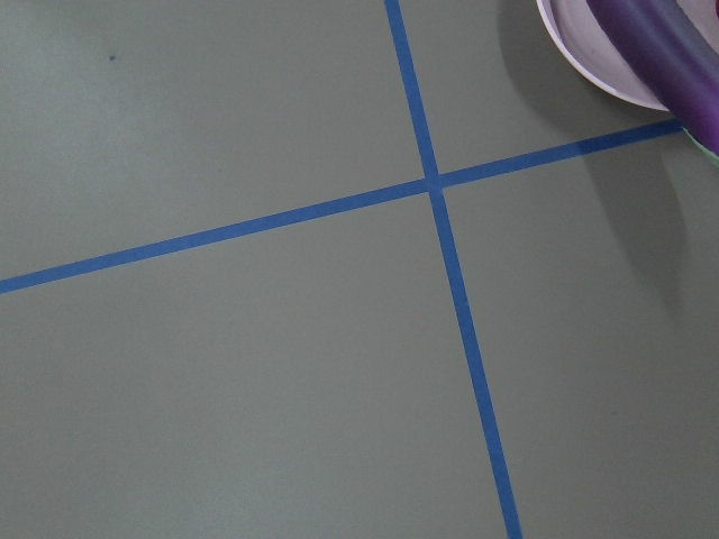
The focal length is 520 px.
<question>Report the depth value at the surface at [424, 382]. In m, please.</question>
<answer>Looks like 0.373 m.</answer>
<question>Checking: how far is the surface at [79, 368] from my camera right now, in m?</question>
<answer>I'd say 0.400 m.</answer>
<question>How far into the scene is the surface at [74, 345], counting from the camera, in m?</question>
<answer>It's 0.401 m away.</answer>
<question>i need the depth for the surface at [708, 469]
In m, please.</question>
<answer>0.351 m, roughly.</answer>
